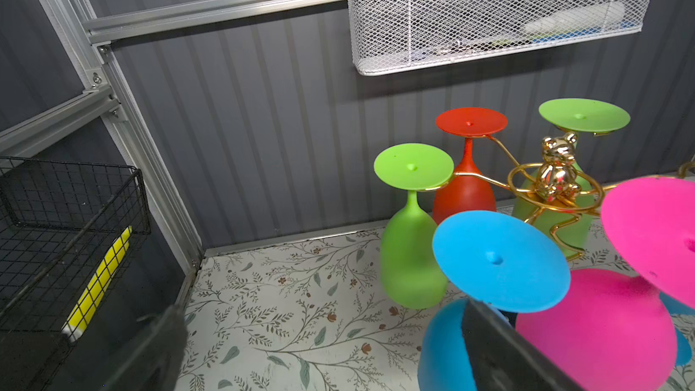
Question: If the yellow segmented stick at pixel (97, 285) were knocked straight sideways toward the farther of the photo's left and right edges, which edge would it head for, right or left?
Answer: right

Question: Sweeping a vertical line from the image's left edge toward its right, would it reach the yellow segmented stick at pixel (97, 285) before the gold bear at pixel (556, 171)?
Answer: yes

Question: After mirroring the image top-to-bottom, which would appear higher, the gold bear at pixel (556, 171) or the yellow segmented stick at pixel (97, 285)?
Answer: the yellow segmented stick

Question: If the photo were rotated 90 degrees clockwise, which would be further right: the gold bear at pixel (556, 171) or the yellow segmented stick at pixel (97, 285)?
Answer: the gold bear

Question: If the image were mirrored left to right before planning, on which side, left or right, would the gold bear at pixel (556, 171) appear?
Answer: left

